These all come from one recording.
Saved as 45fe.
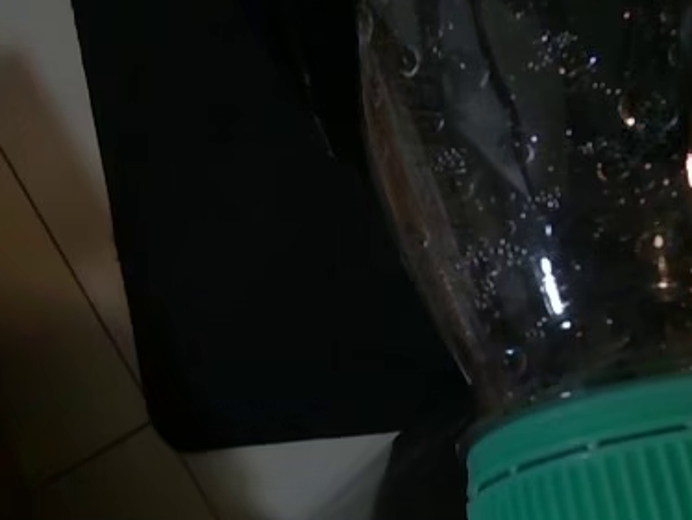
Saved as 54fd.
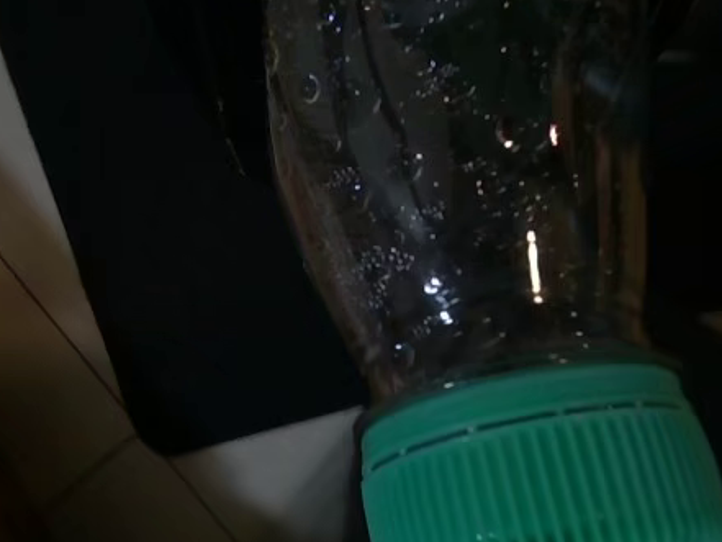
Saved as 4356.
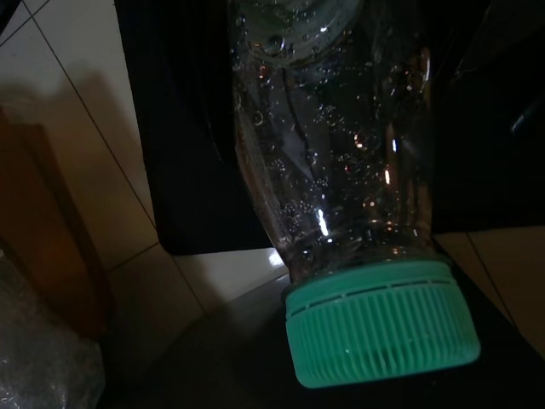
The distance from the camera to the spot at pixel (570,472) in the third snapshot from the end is 6.7cm.
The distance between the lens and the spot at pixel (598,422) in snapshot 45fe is 6.6cm.
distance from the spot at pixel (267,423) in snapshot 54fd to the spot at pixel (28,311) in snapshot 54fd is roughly 32.5cm
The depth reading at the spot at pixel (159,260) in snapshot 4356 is 82.0cm.
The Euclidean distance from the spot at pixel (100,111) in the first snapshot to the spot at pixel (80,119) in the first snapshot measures 2.8cm.
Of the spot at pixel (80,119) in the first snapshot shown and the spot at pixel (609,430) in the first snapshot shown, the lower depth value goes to the spot at pixel (609,430) in the first snapshot shown.
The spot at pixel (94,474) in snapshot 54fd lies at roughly 79.3cm from the camera.
